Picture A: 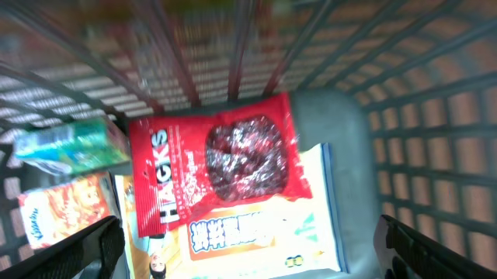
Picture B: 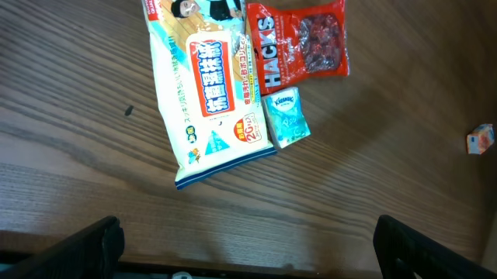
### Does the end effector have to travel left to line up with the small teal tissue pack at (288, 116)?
No

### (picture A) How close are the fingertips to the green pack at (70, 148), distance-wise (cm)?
Close to 18.8 cm.

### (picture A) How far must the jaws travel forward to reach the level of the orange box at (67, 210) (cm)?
Looks like 10.5 cm.

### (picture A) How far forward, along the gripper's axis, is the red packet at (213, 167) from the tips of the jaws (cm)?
14.5 cm in the pointing direction.

